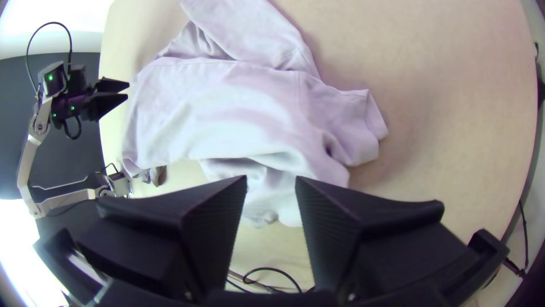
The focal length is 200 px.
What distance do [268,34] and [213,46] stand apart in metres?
0.082

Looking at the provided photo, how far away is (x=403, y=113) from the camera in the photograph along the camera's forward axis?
172 mm

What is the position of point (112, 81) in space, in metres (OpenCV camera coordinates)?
(-0.352, -0.106, 0.314)

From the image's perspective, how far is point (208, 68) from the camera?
235 millimetres

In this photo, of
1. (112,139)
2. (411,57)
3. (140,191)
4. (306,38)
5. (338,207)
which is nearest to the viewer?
(338,207)

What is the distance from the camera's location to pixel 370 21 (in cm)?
16.9

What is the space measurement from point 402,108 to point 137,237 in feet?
0.739

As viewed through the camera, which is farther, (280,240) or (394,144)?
(280,240)

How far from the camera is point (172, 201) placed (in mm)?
52

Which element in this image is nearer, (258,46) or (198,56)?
(258,46)

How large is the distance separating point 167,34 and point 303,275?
0.497 meters

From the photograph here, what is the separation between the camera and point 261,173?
0.679ft

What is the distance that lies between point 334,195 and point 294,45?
187 millimetres

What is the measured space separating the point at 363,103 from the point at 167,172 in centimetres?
37.1

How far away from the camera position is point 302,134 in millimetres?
170

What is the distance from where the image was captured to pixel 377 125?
18.2 cm

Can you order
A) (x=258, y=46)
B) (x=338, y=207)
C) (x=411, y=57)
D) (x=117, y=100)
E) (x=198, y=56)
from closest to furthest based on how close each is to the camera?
(x=338, y=207) < (x=411, y=57) < (x=258, y=46) < (x=198, y=56) < (x=117, y=100)

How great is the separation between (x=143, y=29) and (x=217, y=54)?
0.947 ft

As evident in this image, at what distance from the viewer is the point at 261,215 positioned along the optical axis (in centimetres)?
24.4

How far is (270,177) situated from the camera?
20.1 centimetres

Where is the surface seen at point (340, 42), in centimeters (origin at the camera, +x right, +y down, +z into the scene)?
(7.5, -9.5, 18.9)

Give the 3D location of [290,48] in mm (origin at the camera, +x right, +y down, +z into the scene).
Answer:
(21, -92, 209)

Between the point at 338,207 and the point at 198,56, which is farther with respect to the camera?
the point at 198,56
